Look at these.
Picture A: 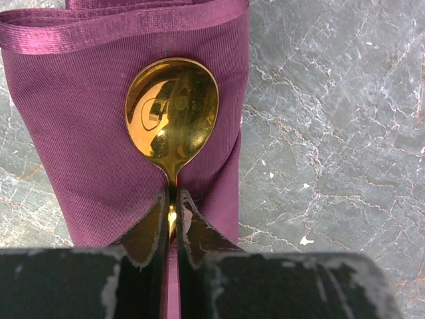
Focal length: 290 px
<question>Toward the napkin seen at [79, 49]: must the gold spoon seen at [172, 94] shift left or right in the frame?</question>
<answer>left</answer>
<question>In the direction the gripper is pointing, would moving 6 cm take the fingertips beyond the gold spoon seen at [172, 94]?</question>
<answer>Yes</answer>
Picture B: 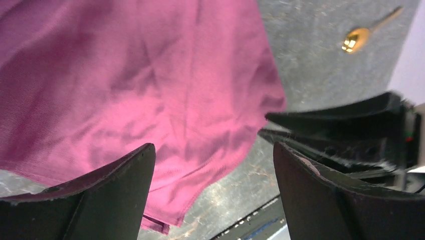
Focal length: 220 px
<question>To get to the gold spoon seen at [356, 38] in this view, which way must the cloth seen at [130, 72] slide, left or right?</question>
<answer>right</answer>
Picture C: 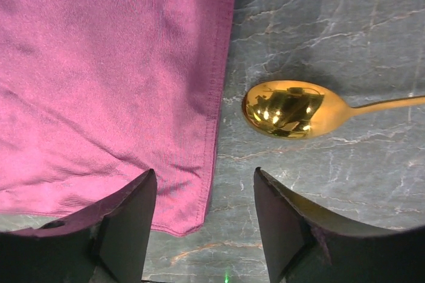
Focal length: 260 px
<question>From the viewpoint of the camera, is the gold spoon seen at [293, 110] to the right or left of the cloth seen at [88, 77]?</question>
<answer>right</answer>
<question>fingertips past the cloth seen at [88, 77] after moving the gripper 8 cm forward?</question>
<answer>Yes</answer>
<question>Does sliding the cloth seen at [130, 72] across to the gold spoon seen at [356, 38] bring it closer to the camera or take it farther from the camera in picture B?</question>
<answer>farther</answer>
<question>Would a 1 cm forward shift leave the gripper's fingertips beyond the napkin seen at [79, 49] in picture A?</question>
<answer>No</answer>
